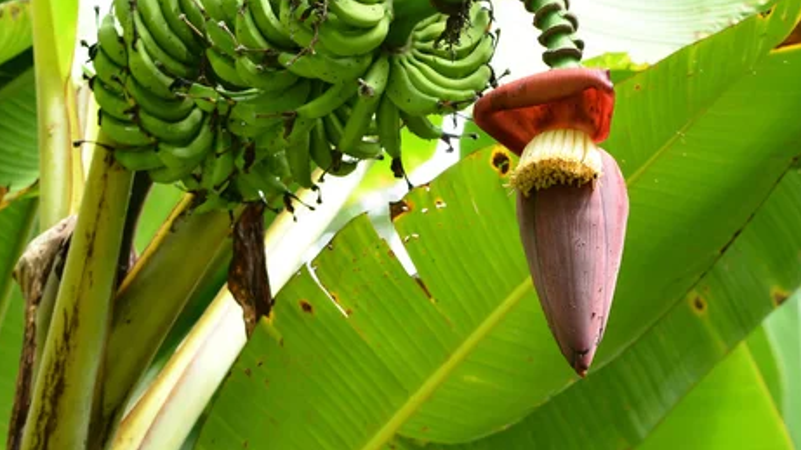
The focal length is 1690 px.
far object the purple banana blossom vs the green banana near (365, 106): the green banana
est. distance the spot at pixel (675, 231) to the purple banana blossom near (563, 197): 2.0 feet
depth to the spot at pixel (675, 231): 6.6 feet
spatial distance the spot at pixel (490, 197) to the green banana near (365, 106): 1.1 feet
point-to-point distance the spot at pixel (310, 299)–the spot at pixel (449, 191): 0.7 feet
